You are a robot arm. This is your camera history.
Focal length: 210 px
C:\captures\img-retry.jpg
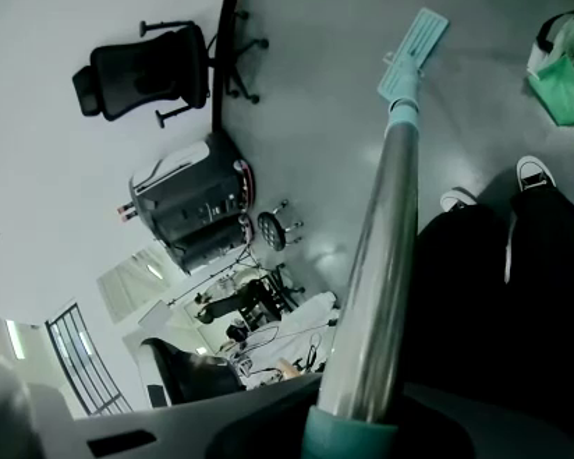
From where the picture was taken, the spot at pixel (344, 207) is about 3.9 feet away.
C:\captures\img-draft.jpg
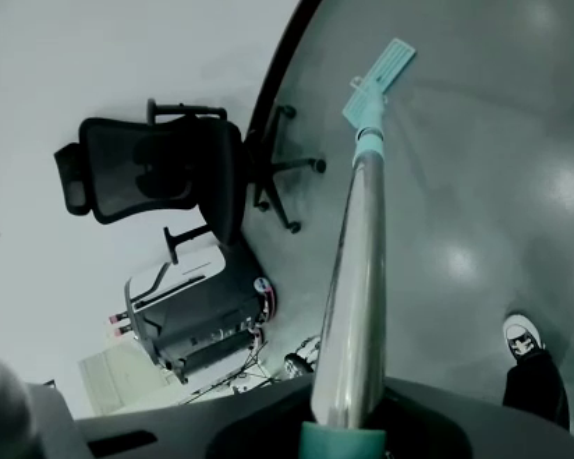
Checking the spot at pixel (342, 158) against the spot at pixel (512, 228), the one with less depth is the spot at pixel (512, 228).
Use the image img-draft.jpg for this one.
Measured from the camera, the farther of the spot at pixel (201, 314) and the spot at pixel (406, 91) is the spot at pixel (201, 314).
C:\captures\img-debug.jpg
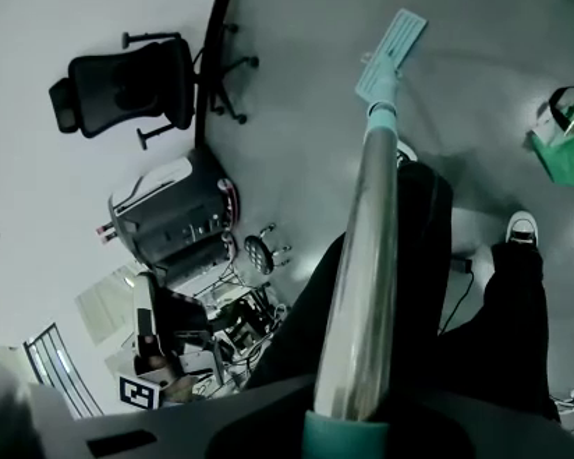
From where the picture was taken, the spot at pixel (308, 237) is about 4.6 feet away.
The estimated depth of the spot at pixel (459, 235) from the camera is 2.0 feet.
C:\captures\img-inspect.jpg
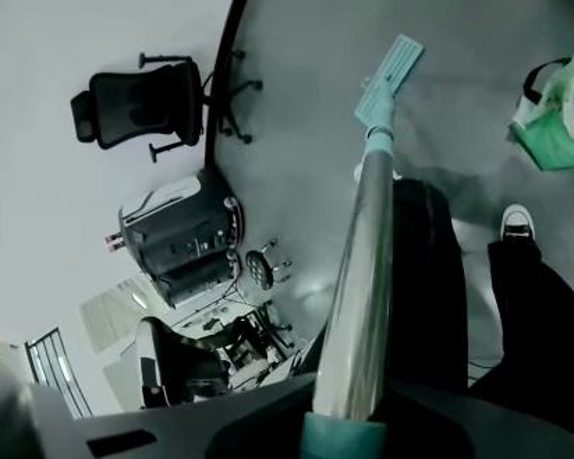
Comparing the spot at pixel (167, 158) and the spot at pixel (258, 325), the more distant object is the spot at pixel (258, 325).
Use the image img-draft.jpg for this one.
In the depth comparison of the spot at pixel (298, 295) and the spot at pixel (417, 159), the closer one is the spot at pixel (417, 159).
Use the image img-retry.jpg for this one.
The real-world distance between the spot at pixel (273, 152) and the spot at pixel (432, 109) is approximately 3.9 feet.
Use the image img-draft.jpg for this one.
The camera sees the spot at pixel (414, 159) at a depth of 2.0 feet.
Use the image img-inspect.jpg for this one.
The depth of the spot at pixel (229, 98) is 4.8 feet.
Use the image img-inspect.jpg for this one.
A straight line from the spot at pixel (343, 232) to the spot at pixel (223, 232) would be 4.5 feet long.
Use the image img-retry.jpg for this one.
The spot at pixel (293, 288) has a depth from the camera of 8.3 feet.
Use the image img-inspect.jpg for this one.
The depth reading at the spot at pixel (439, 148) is 1.9 feet.
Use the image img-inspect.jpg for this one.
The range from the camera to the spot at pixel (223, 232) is 6.9 feet.
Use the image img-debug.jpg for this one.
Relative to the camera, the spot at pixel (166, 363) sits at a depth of 0.9 feet.
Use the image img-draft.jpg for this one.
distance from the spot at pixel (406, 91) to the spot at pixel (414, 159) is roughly 0.8 feet
